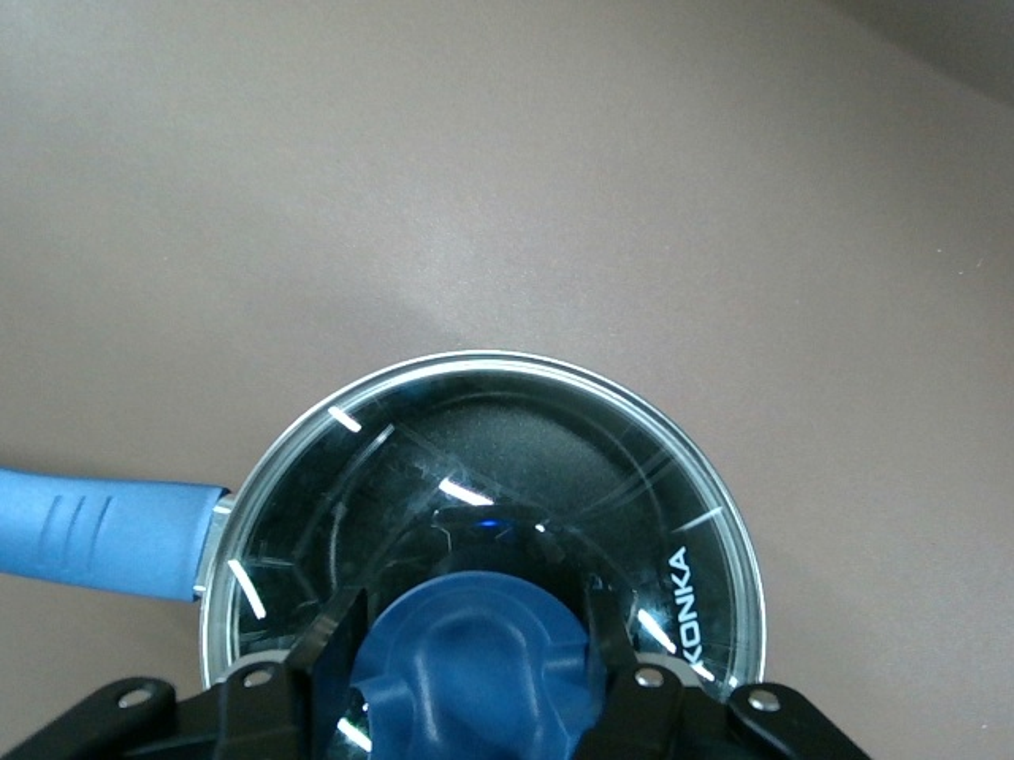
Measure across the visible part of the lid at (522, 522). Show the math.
Actual size ≈ 16.2 cm
Edges: (233, 513), (743, 529)
Apparent size = √((743 − 233)² + (529 − 513)²) = 510 px
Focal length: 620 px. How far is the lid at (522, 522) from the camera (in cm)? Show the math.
Depth = focal length × actual size ÷ apparent size = 620 × 16.2 ÷ 510 = 19.7 cm
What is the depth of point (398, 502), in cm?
21.3
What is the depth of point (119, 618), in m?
0.27
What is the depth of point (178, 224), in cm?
27.9
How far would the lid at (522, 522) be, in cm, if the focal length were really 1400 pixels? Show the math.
Depth = focal length × actual size ÷ apparent size = 1400 × 16.2 ÷ 510 = 44.5 cm
